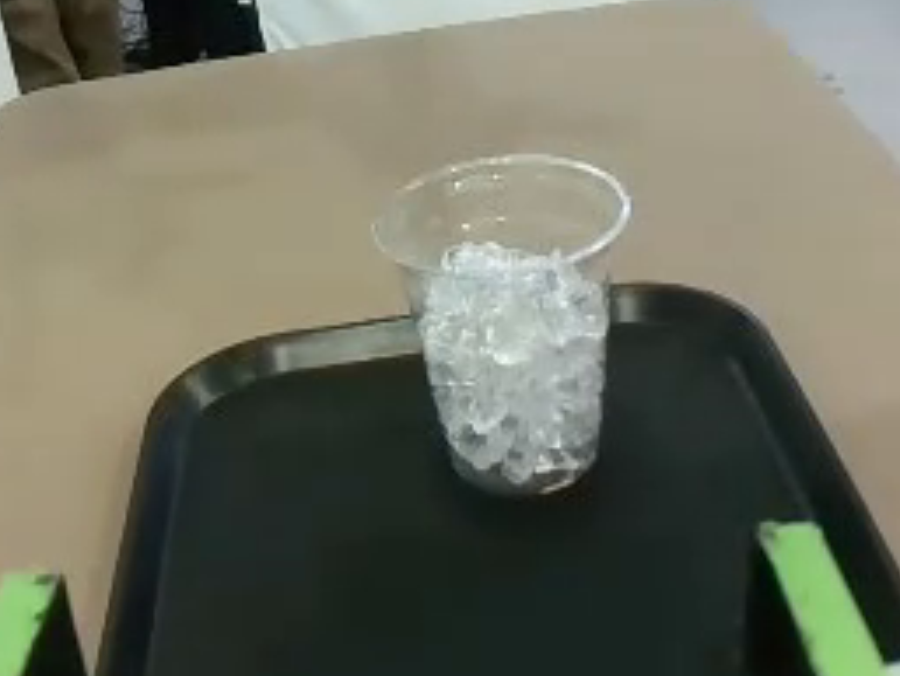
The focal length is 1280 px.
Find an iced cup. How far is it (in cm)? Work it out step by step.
Position in the image: (509, 327)
Edge pixels: (414, 310), (609, 335)
Size in pixels = sqrt((609 - 414)**2 + (335 - 310)**2) = 197 px
Physical size ~ 7.0 cm
Depth = focal length * physical size / size in pixels = 1280 * 7.0 / 197 = 45.5 cm
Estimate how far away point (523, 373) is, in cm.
42.5
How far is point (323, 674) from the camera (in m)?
0.381
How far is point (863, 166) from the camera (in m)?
0.607
